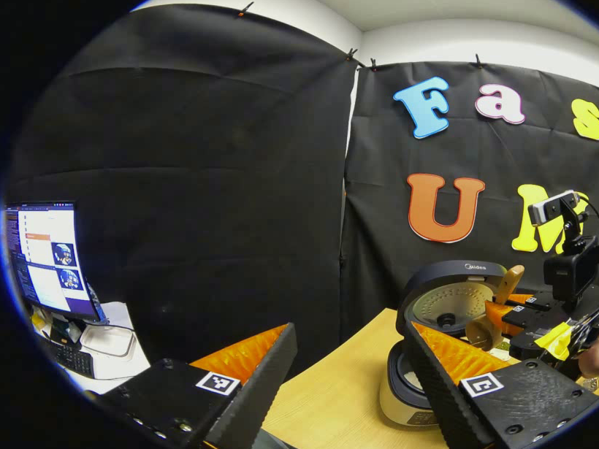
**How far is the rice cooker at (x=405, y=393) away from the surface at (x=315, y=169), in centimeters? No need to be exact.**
Just about 82 cm.

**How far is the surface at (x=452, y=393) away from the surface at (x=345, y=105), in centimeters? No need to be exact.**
Just about 108 cm.

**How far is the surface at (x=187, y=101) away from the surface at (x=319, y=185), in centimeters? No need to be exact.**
Just about 60 cm.

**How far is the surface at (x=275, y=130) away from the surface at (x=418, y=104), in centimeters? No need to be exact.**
Just about 62 cm.

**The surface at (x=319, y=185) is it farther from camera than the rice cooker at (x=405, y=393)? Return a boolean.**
true

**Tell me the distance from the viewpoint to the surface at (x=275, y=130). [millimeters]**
Close to 736 mm.

